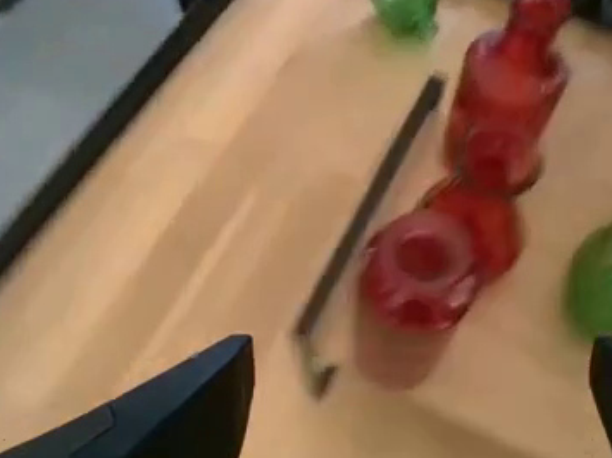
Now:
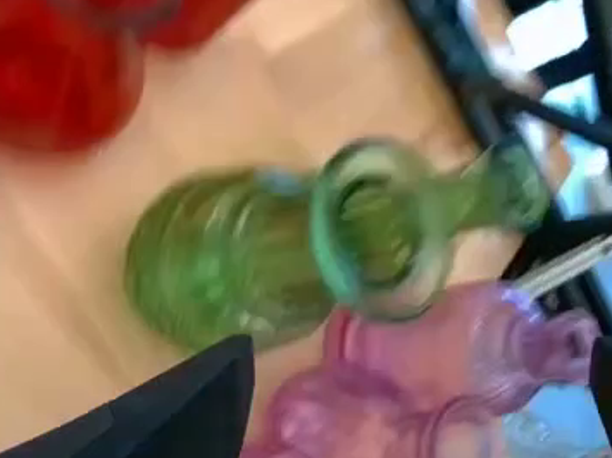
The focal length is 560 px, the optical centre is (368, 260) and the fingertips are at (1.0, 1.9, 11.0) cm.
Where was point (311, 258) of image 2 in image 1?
out of view
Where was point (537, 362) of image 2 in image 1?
out of view
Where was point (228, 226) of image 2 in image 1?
out of view
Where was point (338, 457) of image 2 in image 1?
out of view
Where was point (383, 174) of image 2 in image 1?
out of view
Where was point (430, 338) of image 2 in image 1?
out of view
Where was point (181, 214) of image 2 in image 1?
[594, 264]
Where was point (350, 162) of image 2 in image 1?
out of view
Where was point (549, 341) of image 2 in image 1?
out of view
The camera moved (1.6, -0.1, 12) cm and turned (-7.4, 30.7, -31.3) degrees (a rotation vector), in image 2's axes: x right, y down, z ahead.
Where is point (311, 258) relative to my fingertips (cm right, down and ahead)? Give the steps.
Match in image 1: out of view, so can't triangulate
Depth by eye: about 15.9 cm
Right of the camera = (x - centre x) * depth / focal length = (311 - 368) * 15.9 / 560 = -1.6 cm
Down from the camera = (y - centre y) * depth / focal length = (258 - 260) * 15.9 / 560 = -0.1 cm
Offset = (right, down, depth) - fingertips = (-1.6, -0.1, 15.9) - (1.0, 1.9, 11.0) = (-2.6, -2.0, 4.9) cm
Between the fingers? no
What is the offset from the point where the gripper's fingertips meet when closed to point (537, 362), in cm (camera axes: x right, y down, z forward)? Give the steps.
Match in image 1: out of view, so can't triangulate
Depth by eye: about 21.7 cm
Right of the camera = (x - centre x) * depth / focal length = (537 - 368) * 21.7 / 560 = 6.5 cm
Down from the camera = (y - centre y) * depth / focal length = (362 - 260) * 21.7 / 560 = 4.0 cm
Offset = (right, down, depth) - fingertips = (6.5, 4.0, 21.7) - (1.0, 1.9, 11.0) = (5.5, 2.1, 10.7) cm
Between the fingers? no
